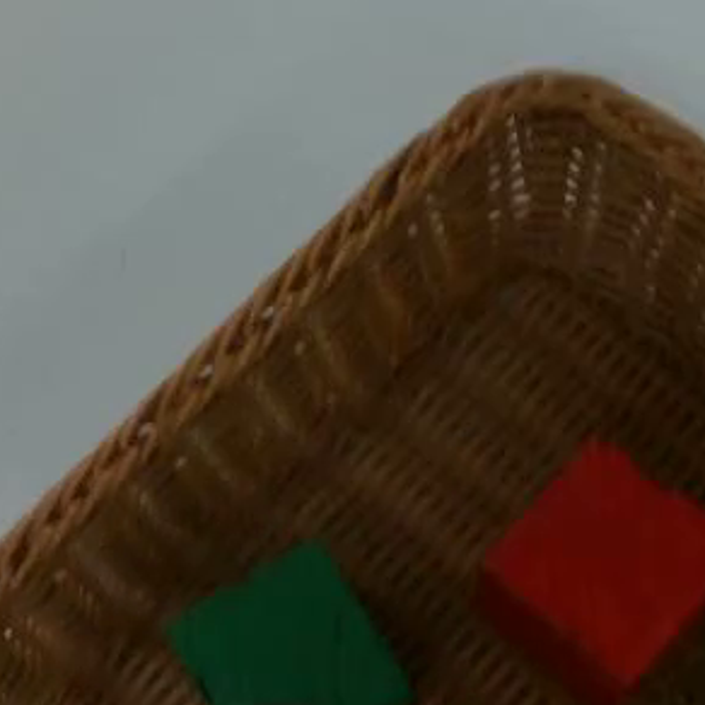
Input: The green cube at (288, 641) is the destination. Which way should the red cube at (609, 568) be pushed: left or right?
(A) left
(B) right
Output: A
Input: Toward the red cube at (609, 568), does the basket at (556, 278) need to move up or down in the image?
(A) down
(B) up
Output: A
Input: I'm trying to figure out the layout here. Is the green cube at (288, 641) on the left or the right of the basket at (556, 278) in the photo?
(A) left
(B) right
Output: A
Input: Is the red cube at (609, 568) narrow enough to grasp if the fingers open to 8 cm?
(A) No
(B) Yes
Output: B
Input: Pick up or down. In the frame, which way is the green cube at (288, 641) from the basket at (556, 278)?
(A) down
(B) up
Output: A
